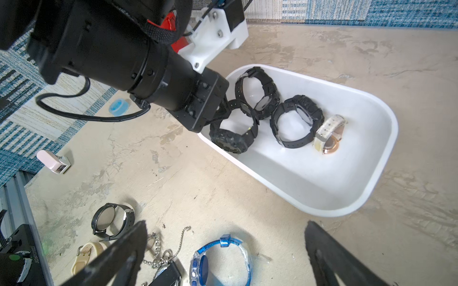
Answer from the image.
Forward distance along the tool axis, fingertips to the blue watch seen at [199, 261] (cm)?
roughly 5.5 cm
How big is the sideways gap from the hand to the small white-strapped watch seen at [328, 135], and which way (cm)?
right by 13.2 cm
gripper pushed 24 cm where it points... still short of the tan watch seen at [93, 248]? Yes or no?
no
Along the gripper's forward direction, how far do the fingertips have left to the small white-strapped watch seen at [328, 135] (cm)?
roughly 13.0 cm
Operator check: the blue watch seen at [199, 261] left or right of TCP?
left
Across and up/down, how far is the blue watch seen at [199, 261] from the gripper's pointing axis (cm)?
left by 3.5 cm / down by 12.8 cm
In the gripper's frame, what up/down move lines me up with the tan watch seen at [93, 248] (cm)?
down by 19.7 cm
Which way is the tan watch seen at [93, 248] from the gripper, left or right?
left
